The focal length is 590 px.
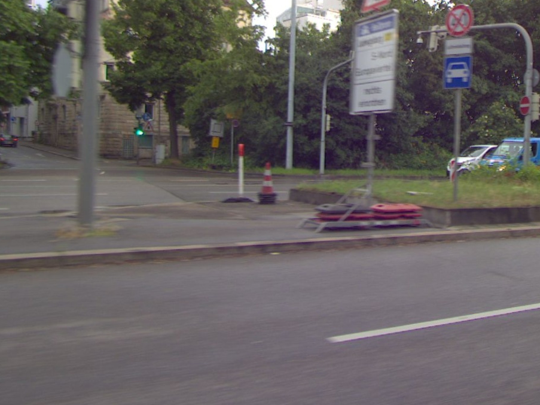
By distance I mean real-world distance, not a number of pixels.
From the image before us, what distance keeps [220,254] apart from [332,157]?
28043 millimetres

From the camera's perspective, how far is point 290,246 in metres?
8.35

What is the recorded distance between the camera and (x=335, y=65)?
33.3 m

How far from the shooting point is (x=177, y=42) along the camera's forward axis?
43538 mm

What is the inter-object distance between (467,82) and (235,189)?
279 inches

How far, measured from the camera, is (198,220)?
10.5m

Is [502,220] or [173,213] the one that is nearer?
[502,220]

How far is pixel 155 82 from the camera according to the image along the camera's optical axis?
43.3 meters

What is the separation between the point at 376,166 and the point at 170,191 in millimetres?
18498

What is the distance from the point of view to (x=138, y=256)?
7524mm

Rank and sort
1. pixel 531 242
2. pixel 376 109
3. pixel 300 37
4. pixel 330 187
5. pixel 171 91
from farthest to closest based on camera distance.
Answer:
1. pixel 171 91
2. pixel 300 37
3. pixel 330 187
4. pixel 376 109
5. pixel 531 242

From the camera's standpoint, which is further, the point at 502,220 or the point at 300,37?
the point at 300,37

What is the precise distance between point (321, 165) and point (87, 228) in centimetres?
2460

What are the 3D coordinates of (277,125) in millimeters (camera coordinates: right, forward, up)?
(502, 33615, 4185)

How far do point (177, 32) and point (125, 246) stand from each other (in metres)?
38.7

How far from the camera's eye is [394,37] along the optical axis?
919cm

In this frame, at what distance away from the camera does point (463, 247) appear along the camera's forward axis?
28.3ft

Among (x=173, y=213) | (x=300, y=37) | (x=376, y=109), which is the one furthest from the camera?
(x=300, y=37)

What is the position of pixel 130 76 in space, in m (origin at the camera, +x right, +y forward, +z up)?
(-9.75, 43.77, 8.65)

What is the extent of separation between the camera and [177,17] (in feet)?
143

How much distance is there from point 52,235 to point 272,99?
2792 centimetres

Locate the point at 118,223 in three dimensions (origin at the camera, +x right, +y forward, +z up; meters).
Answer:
(-2.30, 9.81, -0.29)

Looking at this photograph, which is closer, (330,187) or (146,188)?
(330,187)
